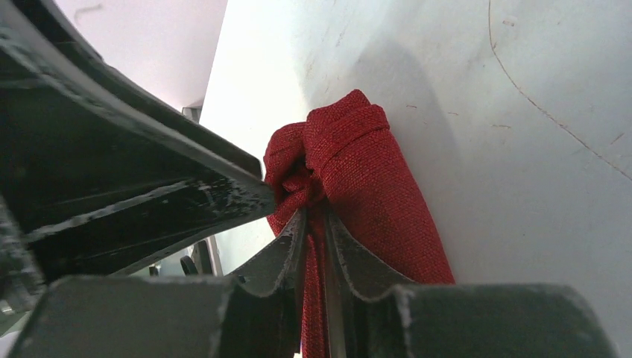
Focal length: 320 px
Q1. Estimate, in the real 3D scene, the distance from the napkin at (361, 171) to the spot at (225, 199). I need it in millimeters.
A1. approximately 53 millimeters

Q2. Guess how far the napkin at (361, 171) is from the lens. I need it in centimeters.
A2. approximately 10.7 centimeters

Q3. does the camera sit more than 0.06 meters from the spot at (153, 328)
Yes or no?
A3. no

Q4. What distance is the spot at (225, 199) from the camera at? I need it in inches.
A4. approximately 4.8 inches

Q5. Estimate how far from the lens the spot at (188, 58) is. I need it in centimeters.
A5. approximately 42.6 centimeters

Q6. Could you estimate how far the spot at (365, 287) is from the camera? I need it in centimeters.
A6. approximately 6.9 centimeters

